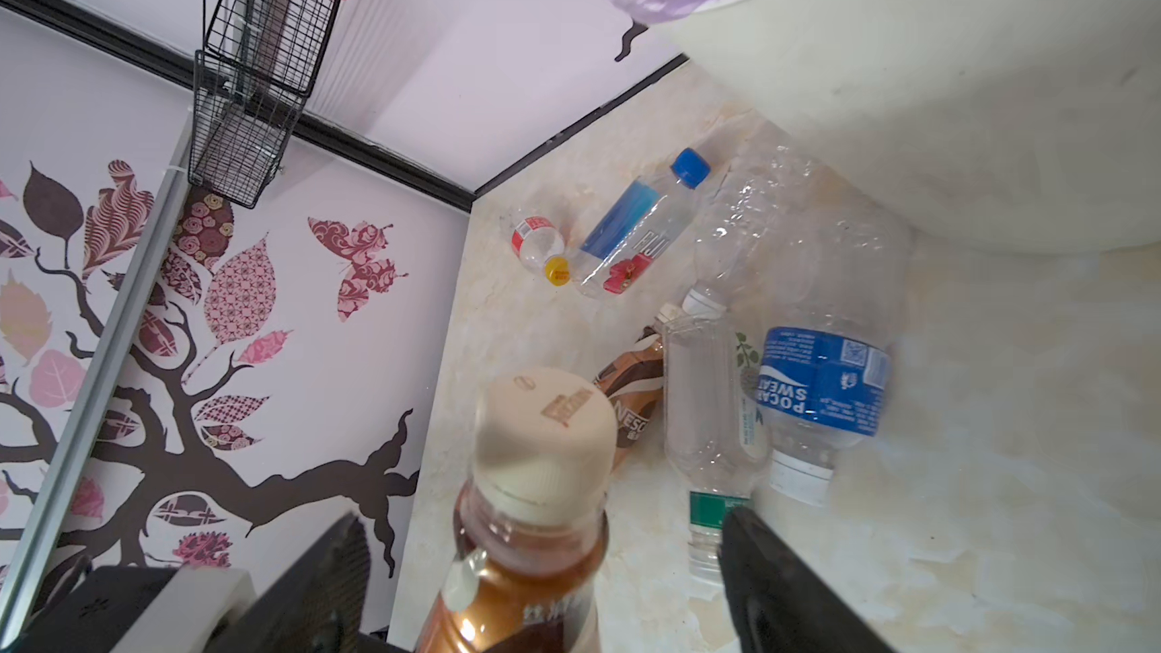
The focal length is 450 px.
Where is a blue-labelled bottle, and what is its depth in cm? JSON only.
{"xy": [657, 205], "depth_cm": 42.7}
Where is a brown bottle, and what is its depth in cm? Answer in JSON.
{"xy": [509, 642], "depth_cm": 10.5}
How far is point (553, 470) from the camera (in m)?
0.094
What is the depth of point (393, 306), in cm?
84.3
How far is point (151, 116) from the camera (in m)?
0.659
